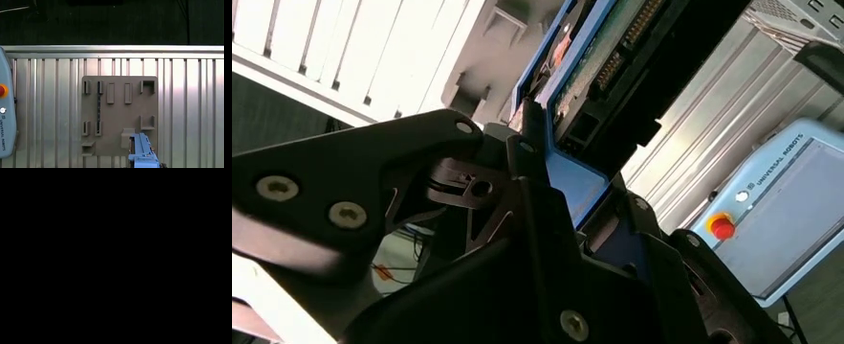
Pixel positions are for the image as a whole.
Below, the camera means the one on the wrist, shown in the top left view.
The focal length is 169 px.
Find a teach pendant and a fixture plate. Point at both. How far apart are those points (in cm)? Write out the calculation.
Teach pendant: at (4, 107), depth ≈ 42.7 cm
Fixture plate: at (119, 115), depth ≈ 45.5 cm
Difference in the image plane ≈ 29.3 cm
Depth difference = 45.5 - 42.7 = 2.8 cm
Distance = sqrt(difference in the image plane^2 + depth difference^2) = sqrt(29.3^2 + 2.8^2) = 29.4 cm
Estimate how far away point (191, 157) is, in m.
0.46
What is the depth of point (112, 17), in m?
1.28
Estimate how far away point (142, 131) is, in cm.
45.7
